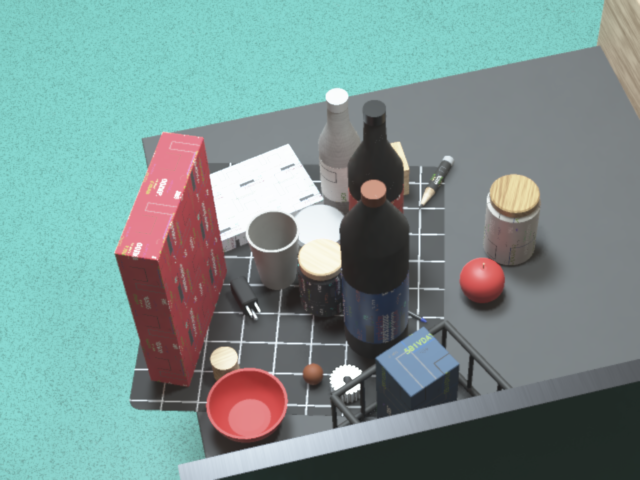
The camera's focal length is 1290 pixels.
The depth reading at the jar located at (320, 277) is 6 feet.
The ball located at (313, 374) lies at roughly 6 feet from the camera.
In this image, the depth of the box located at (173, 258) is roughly 5 feet.
